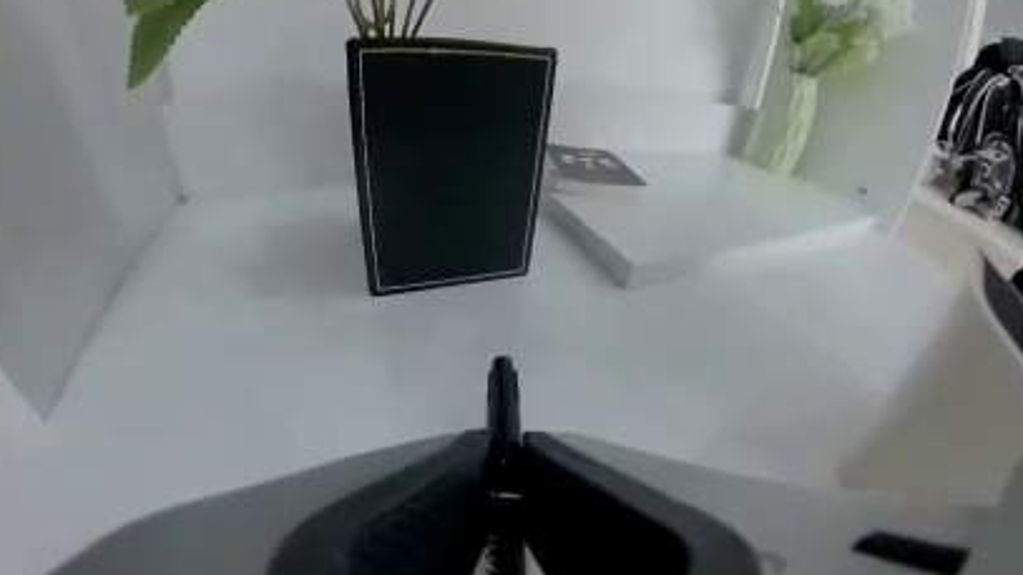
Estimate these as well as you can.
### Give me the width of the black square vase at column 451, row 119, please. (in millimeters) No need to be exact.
To grasp the black square vase at column 451, row 119, the gripper must open about 84 millimetres.

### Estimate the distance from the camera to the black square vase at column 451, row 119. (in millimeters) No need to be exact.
The scene depth at the black square vase at column 451, row 119 is 153 millimetres.

